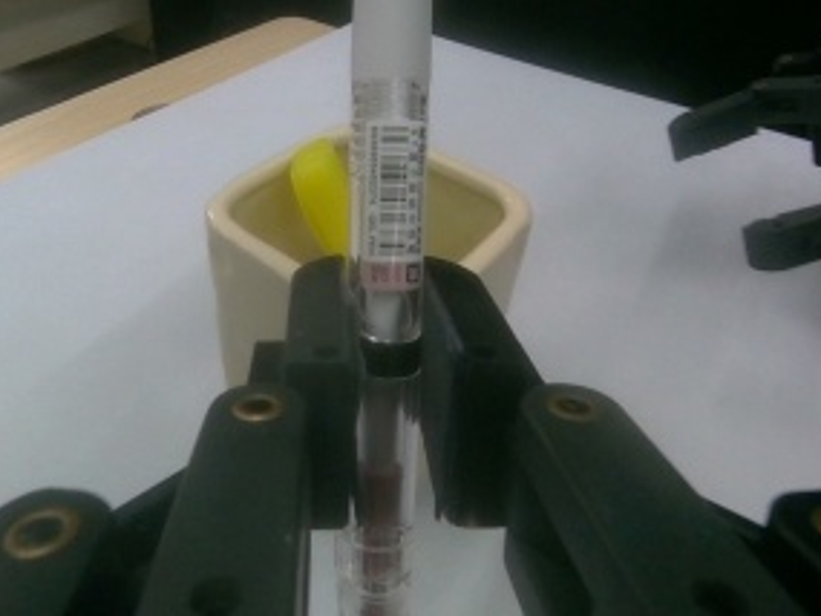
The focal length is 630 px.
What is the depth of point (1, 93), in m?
1.858
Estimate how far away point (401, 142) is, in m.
0.082
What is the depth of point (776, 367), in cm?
28.9
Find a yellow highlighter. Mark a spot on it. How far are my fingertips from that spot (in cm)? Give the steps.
Where the fingertips would meet: at (373, 312), depth ≈ 11.4 cm
Yellow highlighter: at (318, 162), depth ≈ 19.4 cm
Forward = object depth - fingertip depth = 19.4 - 11.4 = 8.0 cm
Right of the fingertips ≈ -1.0 cm
Down from the fingertips ≈ -4.1 cm
Distance = √(forward² + right² + down²) = √(8.0² + (-1.0)² + (-4.1)²) = 9.0 cm
